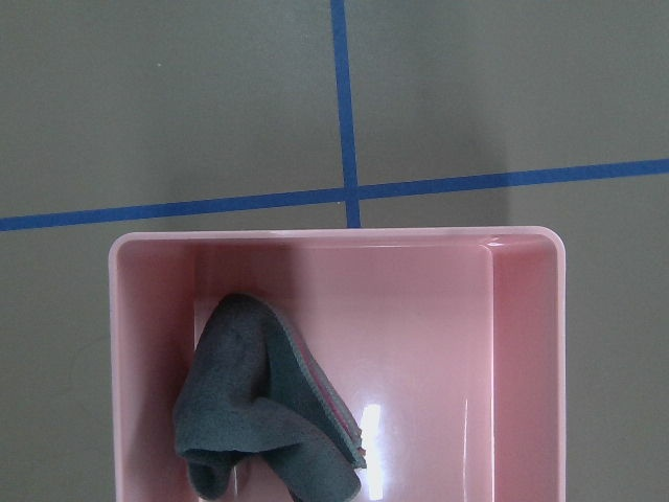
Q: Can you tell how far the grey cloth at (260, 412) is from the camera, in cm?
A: approx. 30.3 centimeters
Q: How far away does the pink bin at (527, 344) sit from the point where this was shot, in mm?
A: approx. 294 millimeters
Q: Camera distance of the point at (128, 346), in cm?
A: approx. 28.1 centimeters
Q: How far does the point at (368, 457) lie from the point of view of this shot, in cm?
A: approx. 36.3 centimeters
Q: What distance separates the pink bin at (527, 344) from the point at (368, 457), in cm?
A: approx. 15.1 centimeters
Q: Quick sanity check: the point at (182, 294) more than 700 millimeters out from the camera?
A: no
